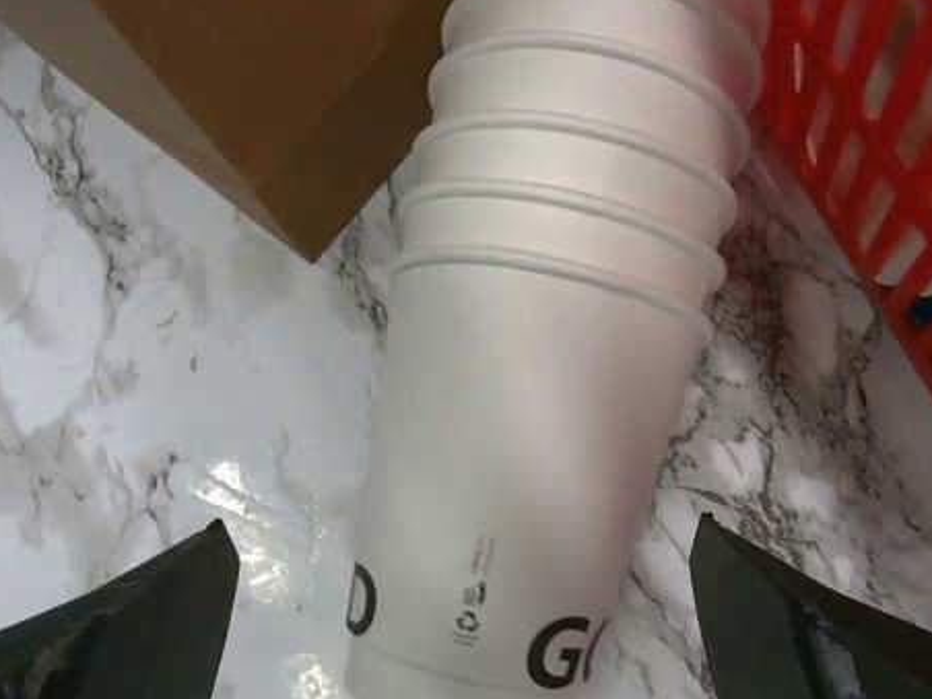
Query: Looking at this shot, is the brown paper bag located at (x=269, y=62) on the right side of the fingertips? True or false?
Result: False
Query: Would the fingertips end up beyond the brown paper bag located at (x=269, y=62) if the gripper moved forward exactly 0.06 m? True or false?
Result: False
